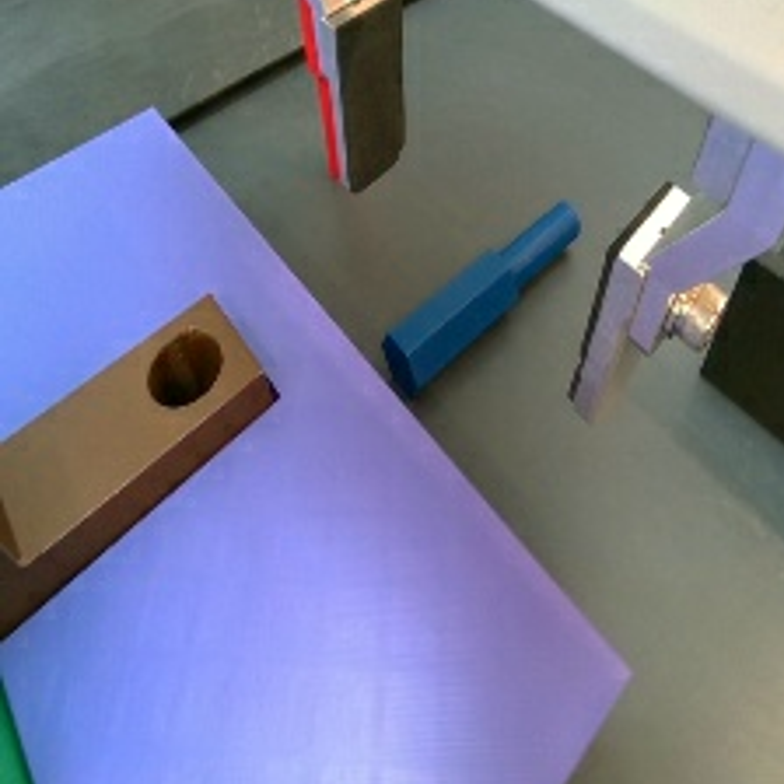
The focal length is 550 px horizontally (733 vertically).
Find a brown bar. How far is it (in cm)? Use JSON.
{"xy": [71, 481], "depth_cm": 12.6}
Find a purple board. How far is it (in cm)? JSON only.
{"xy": [327, 614], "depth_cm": 12.1}
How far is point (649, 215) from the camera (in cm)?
11.0
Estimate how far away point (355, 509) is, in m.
0.134
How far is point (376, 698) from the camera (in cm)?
11.2
